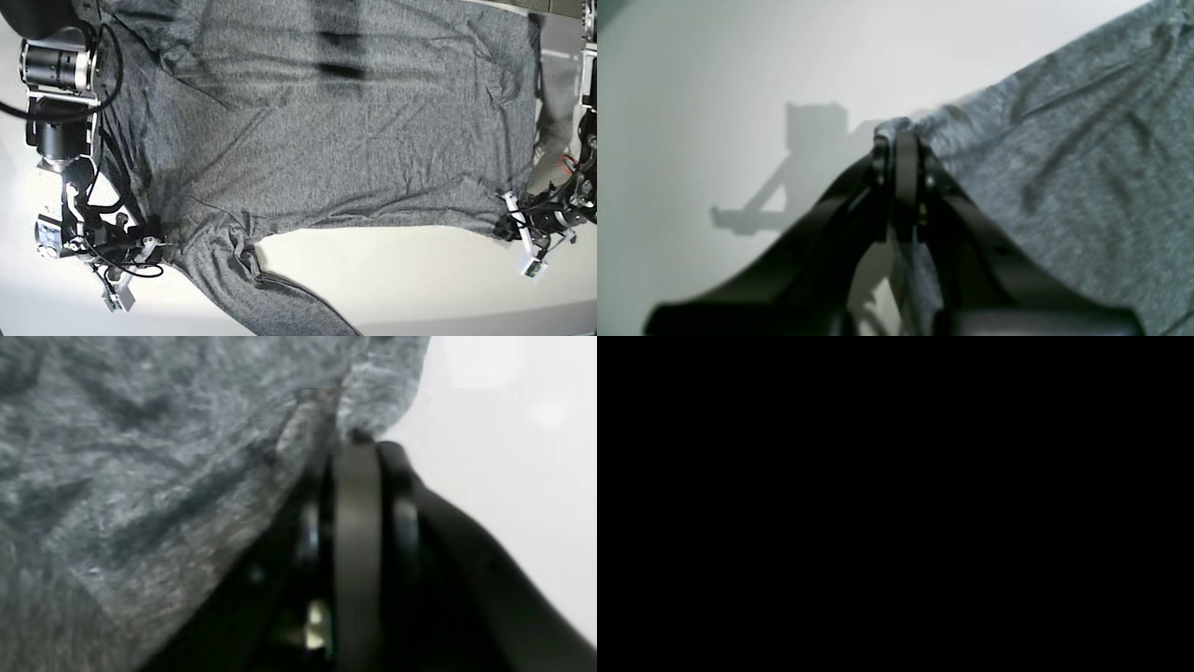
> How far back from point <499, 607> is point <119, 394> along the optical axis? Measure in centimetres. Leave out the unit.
10.0
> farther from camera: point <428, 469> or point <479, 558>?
point <428, 469>
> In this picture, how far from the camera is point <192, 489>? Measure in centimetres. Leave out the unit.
16.6
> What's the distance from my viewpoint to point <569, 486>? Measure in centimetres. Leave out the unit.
15.9
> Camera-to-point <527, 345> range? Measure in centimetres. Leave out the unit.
16.2
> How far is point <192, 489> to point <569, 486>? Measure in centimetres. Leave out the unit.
10.9
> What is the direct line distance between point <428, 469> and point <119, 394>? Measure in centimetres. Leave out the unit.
9.2
